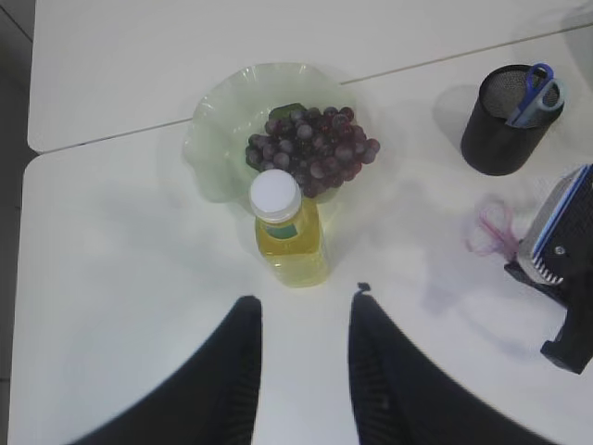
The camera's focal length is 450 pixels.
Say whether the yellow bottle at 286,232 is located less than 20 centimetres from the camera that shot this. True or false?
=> False.
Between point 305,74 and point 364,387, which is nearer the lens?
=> point 364,387
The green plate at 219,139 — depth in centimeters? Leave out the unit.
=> 60.4
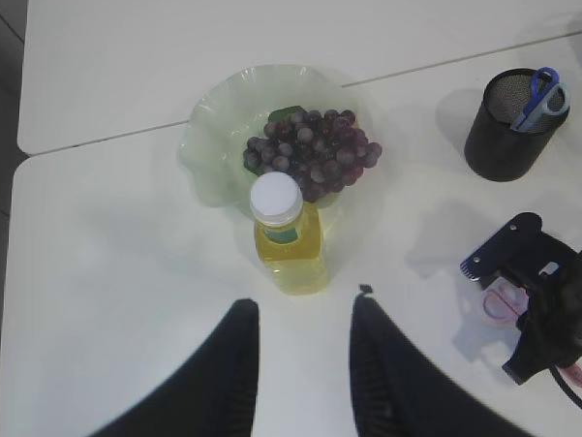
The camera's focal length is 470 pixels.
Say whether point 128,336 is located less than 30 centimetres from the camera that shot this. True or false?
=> False.
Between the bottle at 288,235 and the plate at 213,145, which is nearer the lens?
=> bottle
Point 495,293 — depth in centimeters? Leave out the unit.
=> 50.7
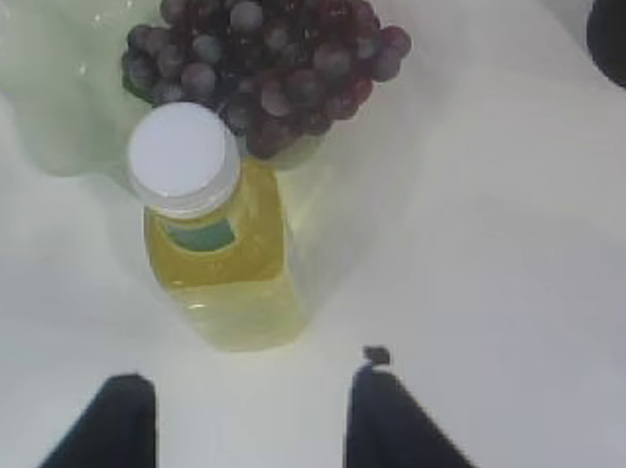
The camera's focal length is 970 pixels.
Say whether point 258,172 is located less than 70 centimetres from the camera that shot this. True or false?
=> True.
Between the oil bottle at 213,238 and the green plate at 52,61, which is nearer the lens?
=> oil bottle
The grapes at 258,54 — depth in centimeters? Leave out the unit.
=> 51.2
